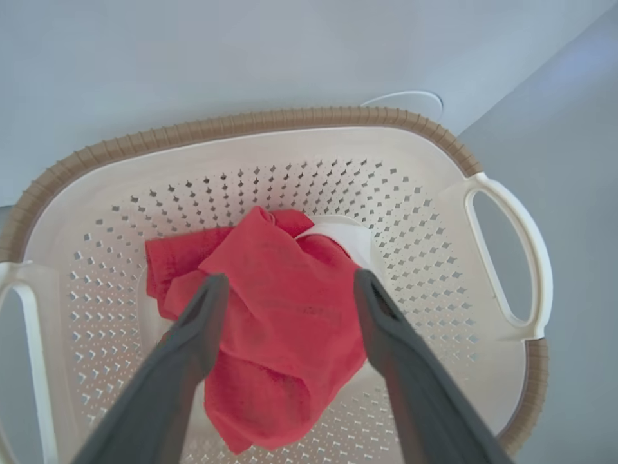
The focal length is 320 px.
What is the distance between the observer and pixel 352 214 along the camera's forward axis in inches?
11.60

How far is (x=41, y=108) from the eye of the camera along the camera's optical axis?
0.455 feet

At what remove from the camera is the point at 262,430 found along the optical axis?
18.4 centimetres

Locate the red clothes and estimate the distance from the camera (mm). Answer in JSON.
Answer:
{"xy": [282, 336], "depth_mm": 188}

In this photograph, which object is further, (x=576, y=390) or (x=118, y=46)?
(x=576, y=390)

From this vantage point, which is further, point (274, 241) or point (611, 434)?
point (611, 434)

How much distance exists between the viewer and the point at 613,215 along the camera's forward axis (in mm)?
412

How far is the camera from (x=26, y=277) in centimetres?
15.0

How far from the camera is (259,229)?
0.675 ft

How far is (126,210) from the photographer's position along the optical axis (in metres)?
0.197

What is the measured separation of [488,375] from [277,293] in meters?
0.144

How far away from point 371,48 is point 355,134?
5.4cm

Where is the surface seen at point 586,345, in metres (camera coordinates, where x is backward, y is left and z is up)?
(-0.347, -0.307, -0.126)

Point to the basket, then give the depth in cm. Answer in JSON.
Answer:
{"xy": [250, 121], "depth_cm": 18.1}

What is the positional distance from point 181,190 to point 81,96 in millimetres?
78

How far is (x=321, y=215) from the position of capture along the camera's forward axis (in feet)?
0.979

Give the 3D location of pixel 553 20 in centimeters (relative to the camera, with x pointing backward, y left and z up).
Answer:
(-17.9, -14.4, 12.5)

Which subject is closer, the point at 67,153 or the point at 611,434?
the point at 67,153

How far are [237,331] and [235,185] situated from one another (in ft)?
0.329
